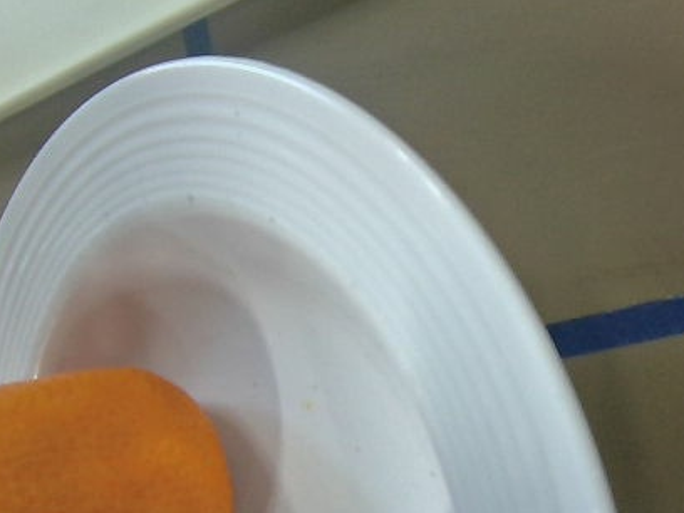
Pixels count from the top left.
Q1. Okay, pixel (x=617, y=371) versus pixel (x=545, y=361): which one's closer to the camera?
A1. Pixel (x=545, y=361) is nearer the lens.

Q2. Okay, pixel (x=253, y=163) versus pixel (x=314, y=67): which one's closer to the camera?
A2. Pixel (x=253, y=163) is nearer the lens.

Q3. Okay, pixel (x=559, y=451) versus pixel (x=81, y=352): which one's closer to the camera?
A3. Pixel (x=559, y=451) is nearer the lens.

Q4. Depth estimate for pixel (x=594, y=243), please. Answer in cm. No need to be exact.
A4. Depth: 20 cm.

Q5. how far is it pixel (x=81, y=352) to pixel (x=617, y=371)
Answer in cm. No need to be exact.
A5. Just about 14 cm.

